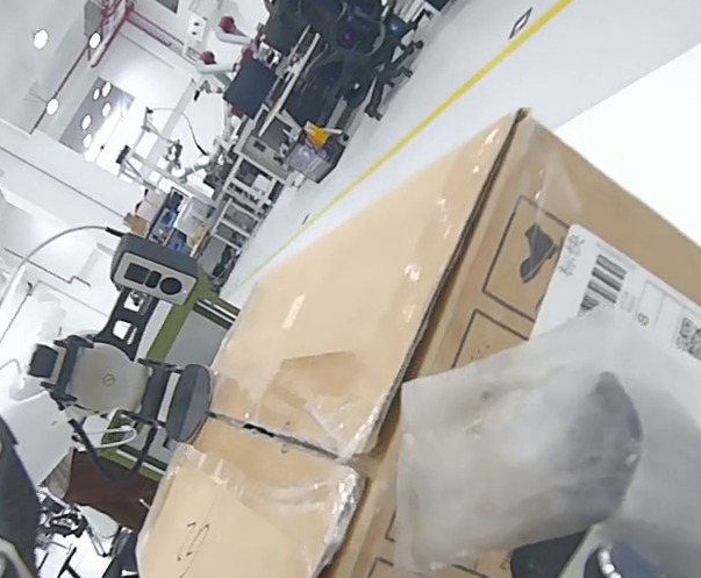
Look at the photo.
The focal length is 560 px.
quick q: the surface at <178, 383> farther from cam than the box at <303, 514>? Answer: Yes.
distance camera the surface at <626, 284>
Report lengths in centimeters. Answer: Roughly 18.6 cm.
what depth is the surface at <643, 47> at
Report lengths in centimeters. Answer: Roughly 172.0 cm.
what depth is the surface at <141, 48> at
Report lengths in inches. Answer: Roughly 238.2 in.
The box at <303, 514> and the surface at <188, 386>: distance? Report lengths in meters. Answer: Roughly 0.252 m.
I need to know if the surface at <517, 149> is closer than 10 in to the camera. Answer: Yes.
